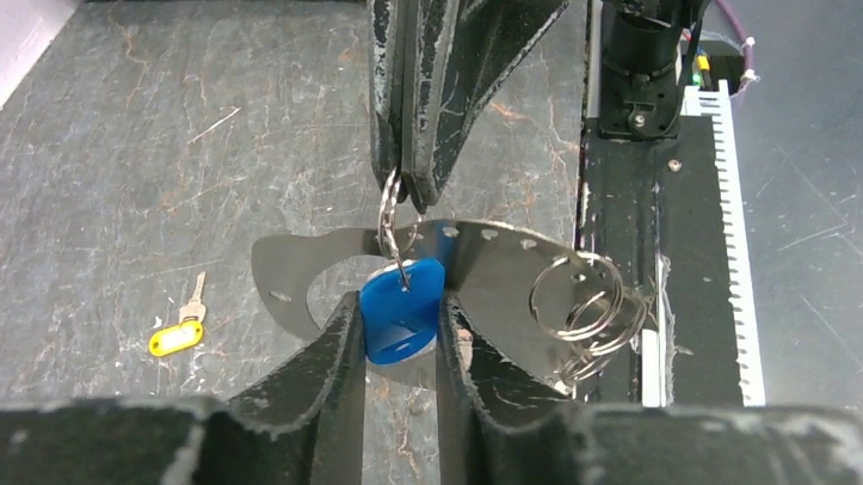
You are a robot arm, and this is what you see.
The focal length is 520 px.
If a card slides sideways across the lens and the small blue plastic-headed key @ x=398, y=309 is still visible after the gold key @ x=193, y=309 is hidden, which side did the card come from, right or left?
Left.

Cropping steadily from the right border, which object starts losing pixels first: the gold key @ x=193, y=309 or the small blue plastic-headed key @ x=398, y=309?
The small blue plastic-headed key.

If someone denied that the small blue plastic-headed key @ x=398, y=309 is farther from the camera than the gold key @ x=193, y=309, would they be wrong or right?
Right.

